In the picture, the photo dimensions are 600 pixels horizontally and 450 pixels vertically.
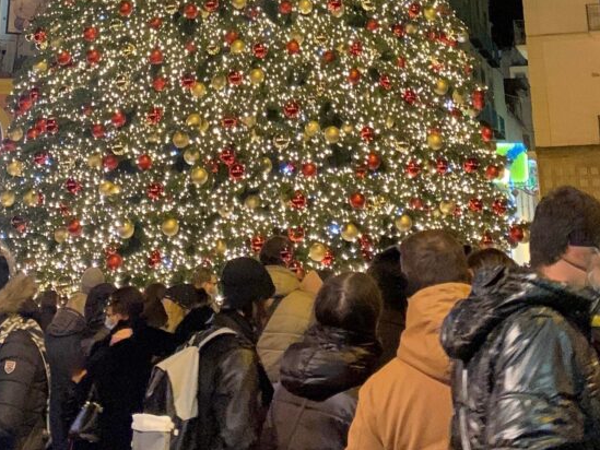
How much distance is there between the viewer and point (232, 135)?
8.67 meters

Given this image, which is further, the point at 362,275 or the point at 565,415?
the point at 362,275

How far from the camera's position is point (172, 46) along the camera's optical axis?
9295mm

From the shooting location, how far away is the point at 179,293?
538 cm

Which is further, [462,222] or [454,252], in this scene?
[462,222]

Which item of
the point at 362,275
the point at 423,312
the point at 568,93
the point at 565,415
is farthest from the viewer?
the point at 568,93

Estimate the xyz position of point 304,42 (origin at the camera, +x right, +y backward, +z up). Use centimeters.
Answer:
(5, -899, 260)

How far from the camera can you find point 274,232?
8.40m

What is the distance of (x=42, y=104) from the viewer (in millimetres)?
9821

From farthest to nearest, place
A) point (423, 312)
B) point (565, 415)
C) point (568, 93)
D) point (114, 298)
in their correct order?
point (568, 93) → point (114, 298) → point (423, 312) → point (565, 415)

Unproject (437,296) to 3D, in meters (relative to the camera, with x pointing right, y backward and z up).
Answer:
(0.45, -2.04, -0.23)

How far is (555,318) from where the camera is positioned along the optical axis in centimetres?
154

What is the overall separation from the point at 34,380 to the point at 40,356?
0.36ft

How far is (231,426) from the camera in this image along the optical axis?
2850mm

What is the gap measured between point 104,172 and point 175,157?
48.0 inches

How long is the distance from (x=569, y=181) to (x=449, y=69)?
10257 mm

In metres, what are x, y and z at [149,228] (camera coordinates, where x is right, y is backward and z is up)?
(-2.13, -8.68, -0.06)

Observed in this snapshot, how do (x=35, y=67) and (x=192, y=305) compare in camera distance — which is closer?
(x=192, y=305)

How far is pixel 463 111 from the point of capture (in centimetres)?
985

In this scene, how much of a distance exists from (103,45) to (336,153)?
13.1 ft

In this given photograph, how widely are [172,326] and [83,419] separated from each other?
1.99m

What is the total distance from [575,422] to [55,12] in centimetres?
1073

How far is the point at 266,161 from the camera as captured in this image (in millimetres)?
8602
